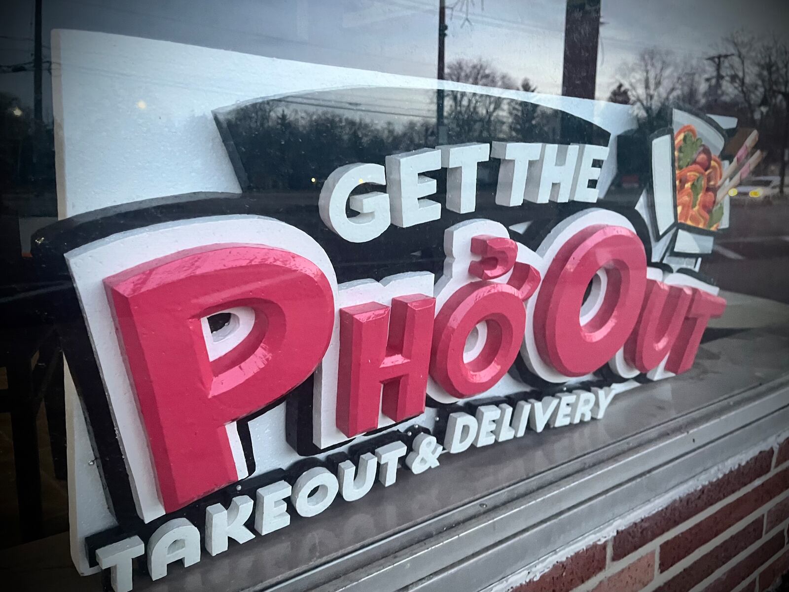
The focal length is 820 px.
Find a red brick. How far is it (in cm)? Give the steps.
Location: (690, 505)
Endpoints: (614, 549), (771, 458)
Span in the image = sqrt((771 - 614)^2 + (549 - 458)^2) = 181 px
Real span: about 16.0 cm
Distance = focal length * real span / span in the image = 820 * 16.0 / 181 = 72.5 cm
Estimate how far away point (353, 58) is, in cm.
51.9
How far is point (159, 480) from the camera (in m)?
0.484
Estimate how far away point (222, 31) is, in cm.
47.8
